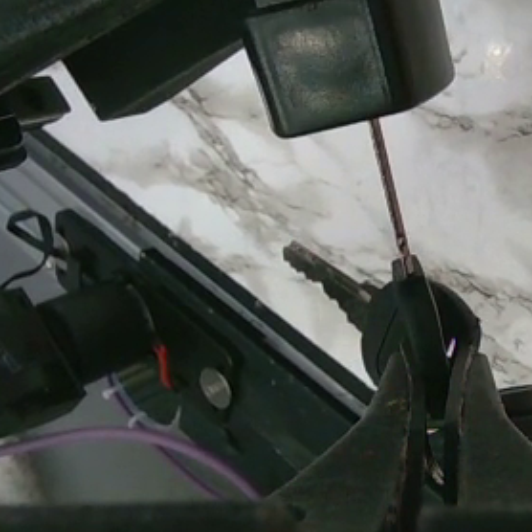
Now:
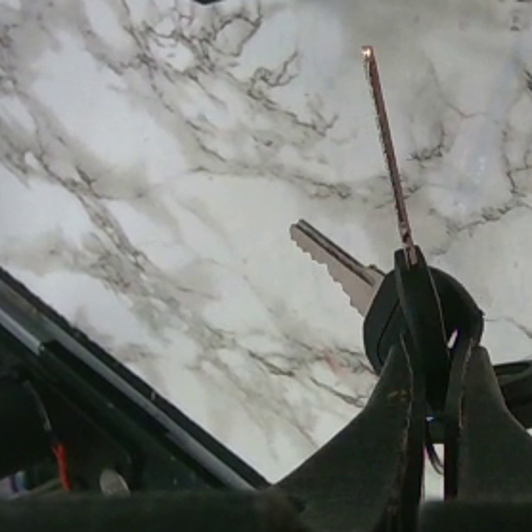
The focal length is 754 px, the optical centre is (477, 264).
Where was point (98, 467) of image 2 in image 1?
[199, 366]
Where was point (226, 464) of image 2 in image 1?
[327, 369]
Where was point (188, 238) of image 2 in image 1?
[301, 159]
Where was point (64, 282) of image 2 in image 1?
[168, 194]
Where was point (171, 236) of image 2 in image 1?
[283, 156]
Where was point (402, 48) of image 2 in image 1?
out of view
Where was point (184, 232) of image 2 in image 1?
[297, 153]
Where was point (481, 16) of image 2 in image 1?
out of view
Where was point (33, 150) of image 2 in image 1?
hidden
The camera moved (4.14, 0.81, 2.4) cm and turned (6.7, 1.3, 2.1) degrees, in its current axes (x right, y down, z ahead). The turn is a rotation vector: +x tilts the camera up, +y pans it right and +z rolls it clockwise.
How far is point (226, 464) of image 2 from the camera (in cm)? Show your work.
Same point in image 1: (327, 369)
Lens distortion: small
Corrected for the turn = (327, 369) rotated by (-6.7, -1.3, -2.1) degrees = (311, 467)
Shift in x = 311 - 226 = 85 px
Pixels from centre = 311 - 477 = -166 px
Depth = (focal length * move right - pixels from centre * move ahead) / shift = (754 * 4.14 - (-166) * 2.4) / 85 = (3121.56 - (-398.4)) / 85 = 3519.96 / 85 = 41.4 cm
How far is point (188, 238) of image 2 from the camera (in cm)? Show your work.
Same point in image 1: (301, 159)
Lens distortion: small
Corrected for the turn = (301, 159) rotated by (-6.7, -1.3, -2.1) degrees = (282, 254)
Shift in x = 282 - 188 = 94 px
Pixels from centre = 282 - 477 = -195 px
Depth = (focal length * move right - pixels from centre * move ahead) / shift = (754 * 4.14 - (-195) * 2.4) / 94 = (3121.56 - (-468)) / 94 = 3589.56 / 94 = 38.2 cm
